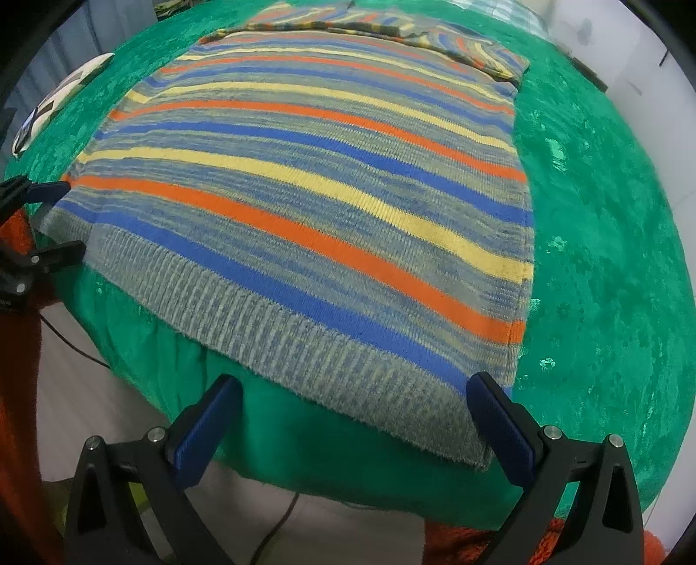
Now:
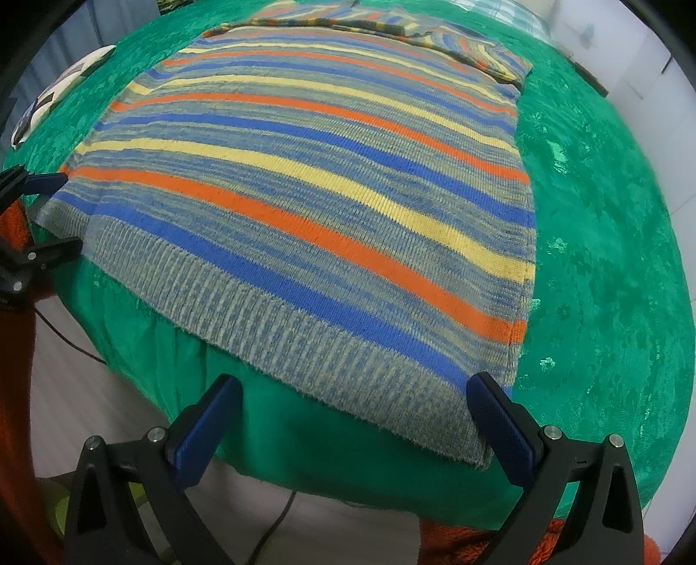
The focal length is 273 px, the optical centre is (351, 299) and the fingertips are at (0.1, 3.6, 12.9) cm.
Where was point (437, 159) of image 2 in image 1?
[433, 160]
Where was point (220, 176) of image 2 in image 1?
[218, 184]
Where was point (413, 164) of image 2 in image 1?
[408, 167]
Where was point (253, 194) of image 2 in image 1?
[250, 201]
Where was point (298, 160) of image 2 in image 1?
[294, 166]
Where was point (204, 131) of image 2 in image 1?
[201, 139]
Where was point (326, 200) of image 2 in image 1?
[322, 205]
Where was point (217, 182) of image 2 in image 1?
[215, 190]
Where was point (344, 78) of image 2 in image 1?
[340, 81]
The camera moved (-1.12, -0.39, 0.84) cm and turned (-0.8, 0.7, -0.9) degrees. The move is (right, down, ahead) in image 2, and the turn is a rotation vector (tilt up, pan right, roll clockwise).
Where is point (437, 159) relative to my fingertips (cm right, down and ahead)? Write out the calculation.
In image 1: (433, 160)
Lens distortion: too large to triangulate
Depth ~ 13.1 cm
Right of the camera ~ 4.8 cm
Down from the camera ~ -7.7 cm
Offset = (right, down, depth) - fingertips = (4.8, -7.7, 13.1) - (0.1, 3.6, 12.9) = (4.7, -11.3, 0.2) cm
If I closed now, would that point be between the fingertips? no
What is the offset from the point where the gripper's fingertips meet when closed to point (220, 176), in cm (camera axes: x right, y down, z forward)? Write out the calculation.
In image 1: (218, 184)
Lens distortion: too large to triangulate
Depth ~ 11.3 cm
Right of the camera ~ -6.4 cm
Down from the camera ~ -6.0 cm
Offset = (right, down, depth) - fingertips = (-6.4, -6.0, 11.3) - (0.1, 3.6, 12.9) = (-6.5, -9.6, -1.6) cm
If I closed now, would that point be between the fingertips? no
